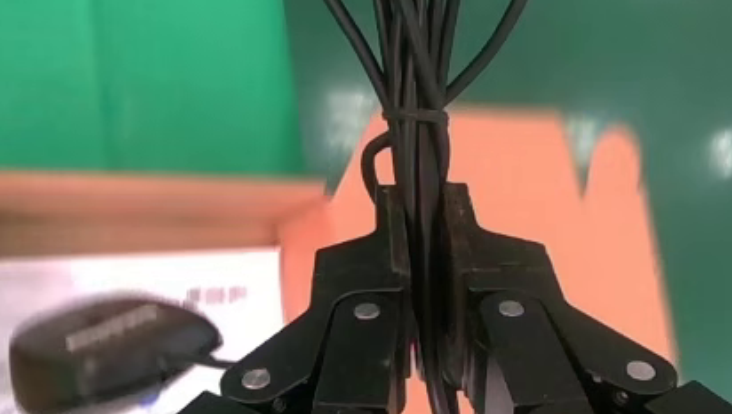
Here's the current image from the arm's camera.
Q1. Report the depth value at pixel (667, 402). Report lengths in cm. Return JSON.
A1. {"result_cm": 9.7}

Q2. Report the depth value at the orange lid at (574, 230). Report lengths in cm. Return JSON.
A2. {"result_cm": 50.1}

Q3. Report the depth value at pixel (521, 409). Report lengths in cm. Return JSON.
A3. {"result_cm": 9.4}

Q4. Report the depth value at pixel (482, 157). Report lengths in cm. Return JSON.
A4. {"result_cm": 47.2}

